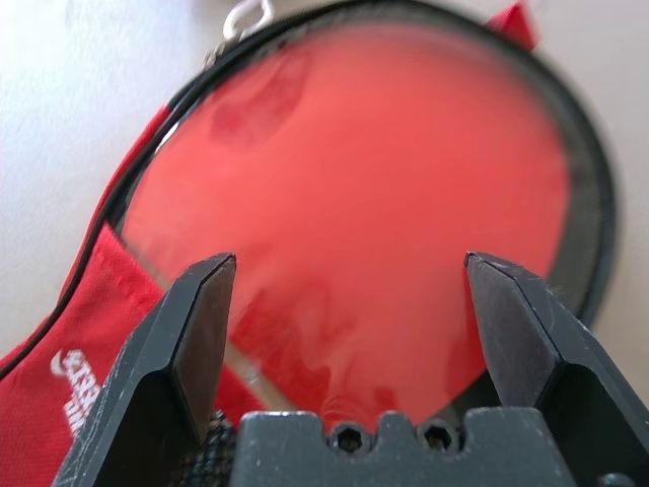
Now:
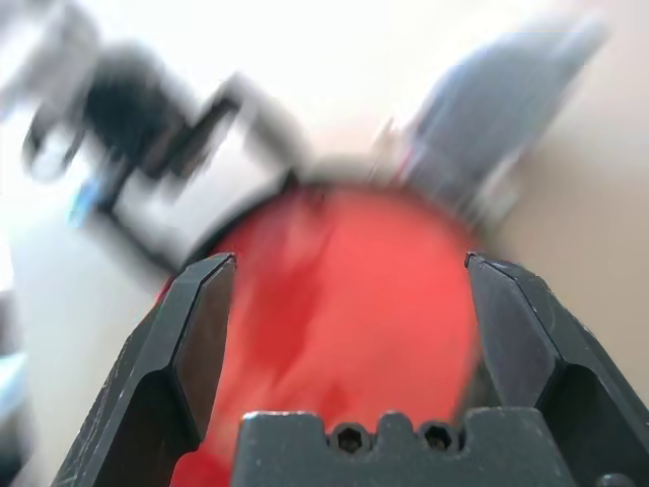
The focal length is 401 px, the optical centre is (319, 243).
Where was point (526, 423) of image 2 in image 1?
on the gripper
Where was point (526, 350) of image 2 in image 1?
on the gripper
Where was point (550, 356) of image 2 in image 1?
on the gripper
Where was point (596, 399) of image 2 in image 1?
on the gripper
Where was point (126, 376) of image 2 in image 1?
on the gripper
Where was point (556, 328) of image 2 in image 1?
on the gripper
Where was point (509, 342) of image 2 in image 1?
on the gripper
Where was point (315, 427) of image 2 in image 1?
on the gripper
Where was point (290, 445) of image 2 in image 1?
on the gripper
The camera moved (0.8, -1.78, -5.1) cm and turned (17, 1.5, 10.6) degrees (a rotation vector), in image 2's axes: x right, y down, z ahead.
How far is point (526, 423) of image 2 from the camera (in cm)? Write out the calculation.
Match in image 1: it moves with the camera, so can't triangulate
Depth by eye ≈ 6.2 cm
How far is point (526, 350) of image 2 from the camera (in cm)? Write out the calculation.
Match in image 1: it moves with the camera, so can't triangulate
Depth by eye ≈ 8.6 cm
